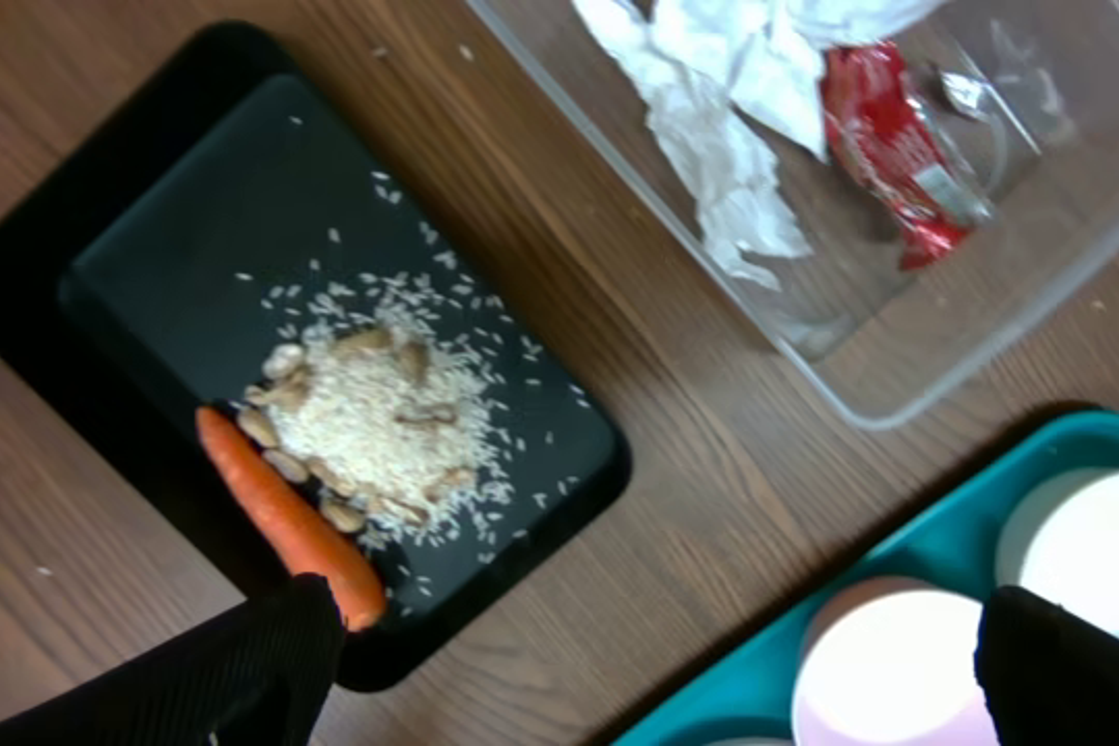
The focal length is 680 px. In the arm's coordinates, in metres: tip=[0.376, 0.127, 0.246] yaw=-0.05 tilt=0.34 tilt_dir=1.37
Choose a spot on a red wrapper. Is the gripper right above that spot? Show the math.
Red wrapper: at (892, 156)
Spot straight below the gripper: (634, 383)
Offset right in the image: about 0.119 m
Offset up in the image: about 0.110 m
Image right, in the arm's axes = (cos(yaw), sin(yaw)) = (cos(-0.05), sin(-0.05)) = (0.999, -0.050)
Image up, in the arm's axes = (-sin(yaw), cos(yaw)) = (0.050, 0.999)
Move = offset right * image right + offset up * image up = 0.119 * (0.999, -0.050) + 0.110 * (0.050, 0.999) = (0.124, 0.104) m
Goal = tip + move = (0.376, 0.127) + (0.124, 0.104) = (0.500, 0.231) m
Length of the move = sqrt(0.124^2 + 0.104^2) = 0.162 m
Lined up (within 0.02 m)? 0.162 >= 0.02, so no
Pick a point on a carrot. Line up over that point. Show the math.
Carrot: at (316, 550)
Spot straight below the gripper: (634, 383)
Offset right in the image: about -0.153 m
Offset up in the image: about -0.080 m
Image right, in the arm's axes = (cos(yaw), sin(yaw)) = (cos(-0.05), sin(-0.05)) = (0.999, -0.050)
Image up, in the arm's axes = (-sin(yaw), cos(yaw)) = (0.050, 0.999)
Move = offset right * image right + offset up * image up = -0.153 * (0.999, -0.050) + (-0.080) * (0.050, 0.999) = (-0.157, -0.072) m
Goal = tip + move = (0.376, 0.127) + (-0.157, -0.072) = (0.219, 0.055) m
Length of the move = sqrt((-0.157)^2 + (-0.072)^2) = 0.173 m
Lined up before moving (within 0.02 m)? 0.173 >= 0.02, so no
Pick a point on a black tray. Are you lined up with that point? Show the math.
Black tray: at (199, 195)
Spot straight below the gripper: (634, 383)
Offset right in the image: about -0.209 m
Offset up in the image: about 0.090 m
Image right, in the arm's axes = (cos(yaw), sin(yaw)) = (cos(-0.05), sin(-0.05)) = (0.999, -0.050)
Image up, in the arm's axes = (-sin(yaw), cos(yaw)) = (0.050, 0.999)
Move = offset right * image right + offset up * image up = -0.209 * (0.999, -0.050) + 0.090 * (0.050, 0.999) = (-0.204, 0.100) m
Goal = tip + move = (0.376, 0.127) + (-0.204, 0.100) = (0.172, 0.227) m
Length of the move = sqrt((-0.204)^2 + 0.100^2) = 0.227 m
Lined up (within 0.02 m)? 0.227 >= 0.02, so no
